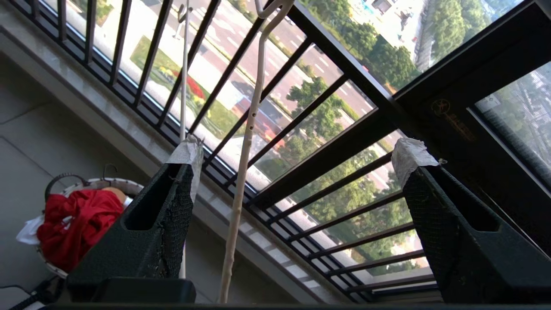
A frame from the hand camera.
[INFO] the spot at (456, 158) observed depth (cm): 68.6
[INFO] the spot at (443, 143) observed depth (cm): 67.8
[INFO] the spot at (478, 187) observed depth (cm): 70.4
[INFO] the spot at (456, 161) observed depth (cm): 69.1
